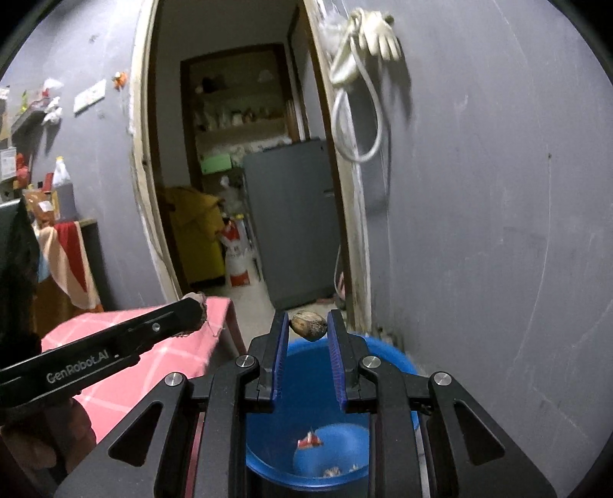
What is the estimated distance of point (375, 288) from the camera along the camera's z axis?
2.977 feet

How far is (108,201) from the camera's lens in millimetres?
601

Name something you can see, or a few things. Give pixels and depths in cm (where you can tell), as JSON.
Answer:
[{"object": "striped cloth", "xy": [71, 261]}, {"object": "open doorway", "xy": [238, 153]}, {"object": "grey cabinet", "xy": [295, 222], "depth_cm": 114.7}, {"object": "scuffed grey wall", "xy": [498, 230], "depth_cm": 35.5}, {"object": "yellow cover", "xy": [195, 230], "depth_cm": 156.5}, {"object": "small hard shell", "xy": [308, 325], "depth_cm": 12.3}]

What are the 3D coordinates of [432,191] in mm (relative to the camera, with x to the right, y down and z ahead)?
(341, -169, 543)

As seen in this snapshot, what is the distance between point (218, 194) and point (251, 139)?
58.3 cm

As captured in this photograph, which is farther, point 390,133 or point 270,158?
point 270,158

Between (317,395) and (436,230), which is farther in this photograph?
(436,230)

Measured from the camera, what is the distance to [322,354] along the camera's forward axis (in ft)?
1.28

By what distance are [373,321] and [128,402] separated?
3.099 ft

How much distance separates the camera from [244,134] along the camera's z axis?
1788 millimetres

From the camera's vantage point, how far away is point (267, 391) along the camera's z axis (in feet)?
0.22

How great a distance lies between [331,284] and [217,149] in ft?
4.80

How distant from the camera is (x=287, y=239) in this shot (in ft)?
3.79

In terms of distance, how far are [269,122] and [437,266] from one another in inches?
71.56

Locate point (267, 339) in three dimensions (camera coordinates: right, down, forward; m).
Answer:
(-0.015, 0.036, 0.094)

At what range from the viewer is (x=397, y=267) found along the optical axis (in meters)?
0.82

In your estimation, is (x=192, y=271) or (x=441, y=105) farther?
(x=192, y=271)
